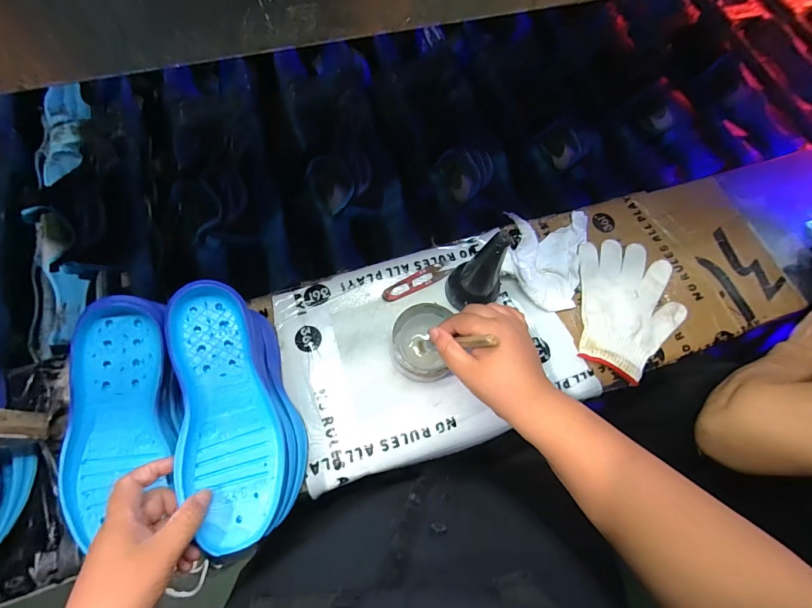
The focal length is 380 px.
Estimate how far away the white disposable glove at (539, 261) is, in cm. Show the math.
Opposite edges: (572, 211), (572, 308)
True size ≈ 13.5 cm
Size in pixels = 308 − 211 = 97 px
Distance = focal length × true size / size in pixels = 380 × 13.5 / 97 = 52.9 cm
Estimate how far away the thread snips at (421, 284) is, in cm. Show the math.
Opposite edges: (385, 300), (452, 269)
True size ≈ 9.9 cm
Size in pixels = √((452 − 385)² + (300 − 269)²) = 74 px
Distance = focal length × true size / size in pixels = 380 × 9.9 / 74 = 50.8 cm
